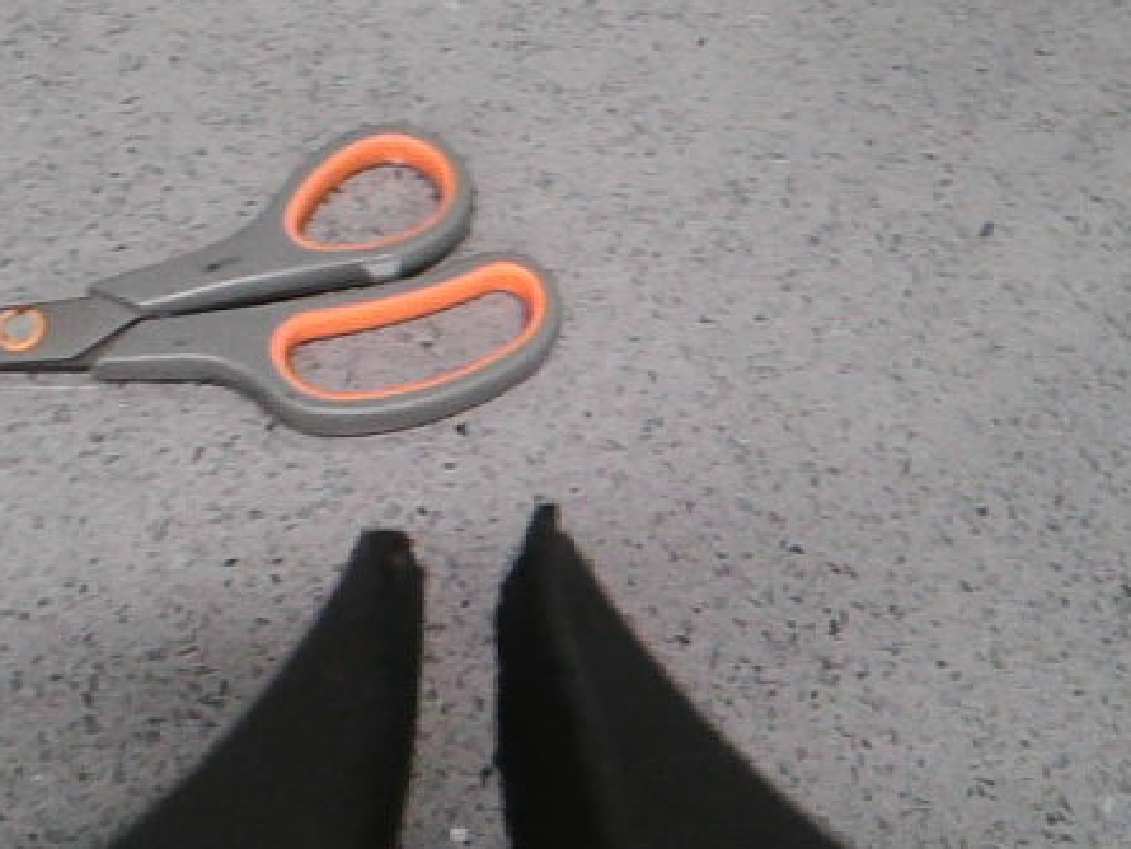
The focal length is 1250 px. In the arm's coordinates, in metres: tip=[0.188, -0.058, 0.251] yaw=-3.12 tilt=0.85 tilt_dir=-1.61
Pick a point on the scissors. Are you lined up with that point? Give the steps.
Scissors: at (224, 313)
Going straight down, the gripper lands at: (378, 788)
Error right in the picture ≈ -0.040 m
Error up in the picture ≈ 0.096 m
Picture right, in the arm's axes = (cos(yaw), sin(yaw)) = (cos(-3.12), sin(-3.12)) = (-1.000, -0.022)
Picture up, in the arm's axes = (-sin(yaw), cos(yaw)) = (0.022, -1.000)
Move = error right × picture right + error up × picture up = -0.040 × (-1.000, -0.022) + 0.096 × (0.022, -1.000) = (0.042, -0.095) m
Goal = tip + move = (0.188, -0.058) + (0.042, -0.095) = (0.230, -0.153) m
Length of the move = √(0.042² + (-0.095)²) = 0.104 m
Lined up (within 0.02 m)? 0.104 ≥ 0.02, so no
